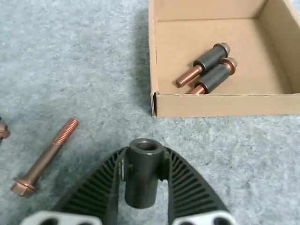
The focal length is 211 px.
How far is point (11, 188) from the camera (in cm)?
15.6
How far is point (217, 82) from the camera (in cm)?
20.6
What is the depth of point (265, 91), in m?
0.215
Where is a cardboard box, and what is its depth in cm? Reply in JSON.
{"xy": [225, 104], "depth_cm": 18.2}
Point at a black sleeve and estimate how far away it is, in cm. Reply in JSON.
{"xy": [140, 185], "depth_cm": 12.0}
